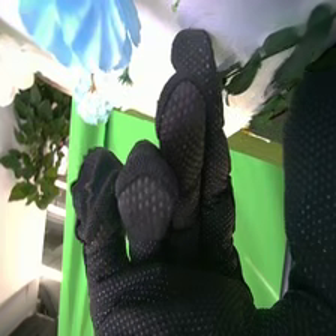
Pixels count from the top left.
Which lies at the greater depth: pixel (69, 152) or pixel (23, 245)?
[A] pixel (69, 152)
[B] pixel (23, 245)
B

If I'm looking through this camera, how far away is pixel (5, 200)?
[A] 2.51m
[B] 1.46m
A

I want to know how far pixel (69, 213) is from the camera.
[A] 1.27m
[B] 2.21m
[C] 0.42m
[D] 0.73m
A

Depth reading at pixel (32, 314)?
[A] 3.18m
[B] 1.67m
A

